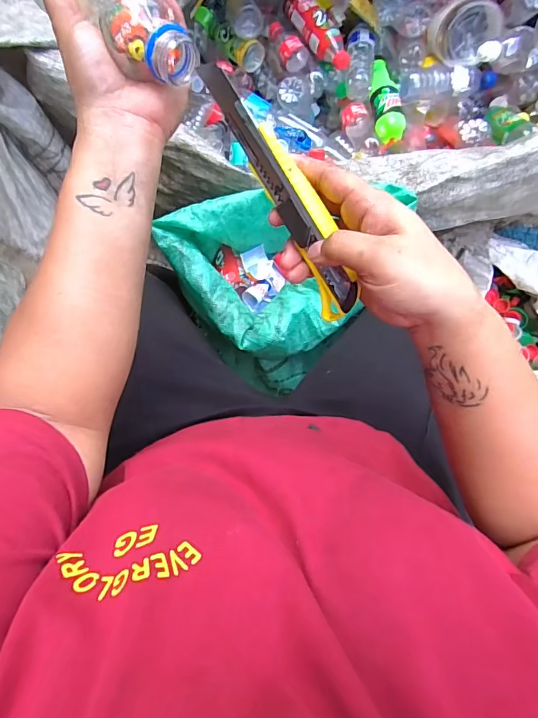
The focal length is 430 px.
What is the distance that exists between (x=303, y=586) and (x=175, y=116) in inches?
11.41

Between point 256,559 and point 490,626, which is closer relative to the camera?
point 490,626

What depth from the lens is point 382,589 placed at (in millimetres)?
219

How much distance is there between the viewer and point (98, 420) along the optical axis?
11.78 inches

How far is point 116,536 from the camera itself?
22.0 centimetres

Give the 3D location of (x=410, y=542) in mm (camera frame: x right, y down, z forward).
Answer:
(77, 99, 243)

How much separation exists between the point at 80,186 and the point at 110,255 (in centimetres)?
4.6

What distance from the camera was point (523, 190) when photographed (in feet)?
2.026

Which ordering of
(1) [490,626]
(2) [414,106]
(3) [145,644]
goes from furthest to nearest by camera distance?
(2) [414,106] > (1) [490,626] > (3) [145,644]

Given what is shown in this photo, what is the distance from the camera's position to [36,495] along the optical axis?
0.223 m

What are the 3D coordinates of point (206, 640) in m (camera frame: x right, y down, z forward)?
(-0.026, 0.115, 0.181)

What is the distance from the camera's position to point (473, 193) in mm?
601

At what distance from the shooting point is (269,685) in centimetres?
17.4

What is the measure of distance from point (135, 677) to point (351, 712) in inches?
3.20

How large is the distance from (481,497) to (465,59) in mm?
873

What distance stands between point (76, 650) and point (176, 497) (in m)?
0.094

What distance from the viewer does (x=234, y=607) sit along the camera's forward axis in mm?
199

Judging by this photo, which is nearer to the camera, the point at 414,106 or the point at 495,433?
the point at 495,433

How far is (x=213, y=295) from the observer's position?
0.533 meters

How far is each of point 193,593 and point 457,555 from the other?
0.446ft

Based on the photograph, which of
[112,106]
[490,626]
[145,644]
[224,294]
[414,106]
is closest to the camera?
[145,644]

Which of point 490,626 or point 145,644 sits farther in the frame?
point 490,626

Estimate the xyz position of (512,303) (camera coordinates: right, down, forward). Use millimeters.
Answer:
(489, -114, 877)
